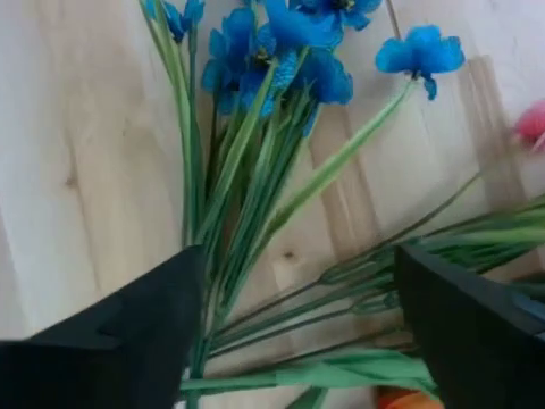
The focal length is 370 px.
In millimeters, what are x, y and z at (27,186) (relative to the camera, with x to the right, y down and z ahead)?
(-128, -9, 191)

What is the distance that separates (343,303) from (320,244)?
0.104ft

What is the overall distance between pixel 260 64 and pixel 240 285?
0.101 meters

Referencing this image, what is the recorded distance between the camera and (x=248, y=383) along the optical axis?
0.180 meters

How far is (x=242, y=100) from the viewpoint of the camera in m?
0.153

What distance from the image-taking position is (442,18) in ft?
0.598

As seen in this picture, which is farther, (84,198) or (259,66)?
(84,198)

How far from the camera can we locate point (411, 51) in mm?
159

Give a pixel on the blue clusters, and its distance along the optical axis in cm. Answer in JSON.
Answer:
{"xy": [276, 51], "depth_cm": 14.0}

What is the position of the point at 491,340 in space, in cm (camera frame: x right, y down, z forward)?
(4.0, 2.5, 6.7)

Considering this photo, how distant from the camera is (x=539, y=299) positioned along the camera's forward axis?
0.170 metres

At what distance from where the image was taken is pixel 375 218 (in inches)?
7.26

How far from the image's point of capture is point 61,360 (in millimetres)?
45

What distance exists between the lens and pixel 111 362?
56mm

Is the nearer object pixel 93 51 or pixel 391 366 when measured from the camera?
pixel 391 366

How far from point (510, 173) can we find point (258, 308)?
14.3 centimetres

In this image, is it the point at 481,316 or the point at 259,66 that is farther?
the point at 259,66

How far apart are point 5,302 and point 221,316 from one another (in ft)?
0.382
